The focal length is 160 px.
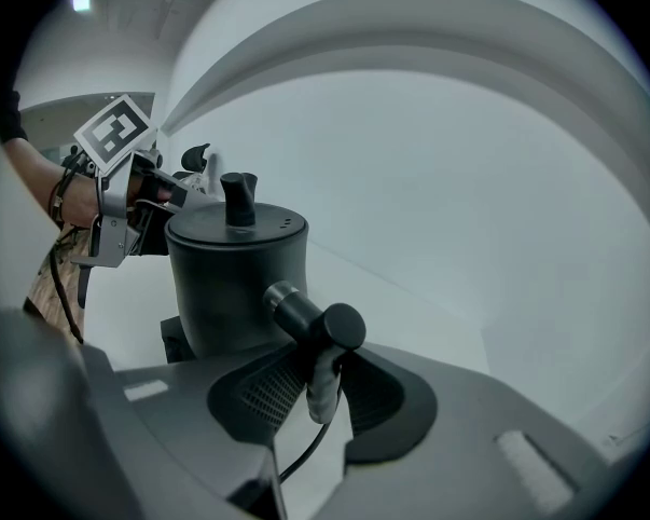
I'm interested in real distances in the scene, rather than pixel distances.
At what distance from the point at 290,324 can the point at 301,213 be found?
0.505 meters

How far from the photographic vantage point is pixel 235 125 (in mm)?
633

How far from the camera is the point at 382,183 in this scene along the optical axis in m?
0.372

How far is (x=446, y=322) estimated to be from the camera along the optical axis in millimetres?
336

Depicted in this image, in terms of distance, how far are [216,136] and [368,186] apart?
103.8cm

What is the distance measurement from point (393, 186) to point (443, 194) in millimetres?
117

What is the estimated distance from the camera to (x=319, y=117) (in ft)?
1.326

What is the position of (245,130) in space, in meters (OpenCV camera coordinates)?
(-0.374, -0.606, 0.600)

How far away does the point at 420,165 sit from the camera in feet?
1.013

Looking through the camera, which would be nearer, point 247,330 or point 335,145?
point 247,330

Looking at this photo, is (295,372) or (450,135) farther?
(450,135)

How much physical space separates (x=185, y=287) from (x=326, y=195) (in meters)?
0.445

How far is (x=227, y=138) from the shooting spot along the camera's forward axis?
69.2 centimetres

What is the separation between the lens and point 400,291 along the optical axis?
15.94 inches

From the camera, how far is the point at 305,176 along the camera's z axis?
0.493 m

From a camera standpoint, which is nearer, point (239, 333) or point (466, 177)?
point (239, 333)

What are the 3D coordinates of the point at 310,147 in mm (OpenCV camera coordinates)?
(-45, -352, 451)

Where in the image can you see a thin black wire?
(309, 450)
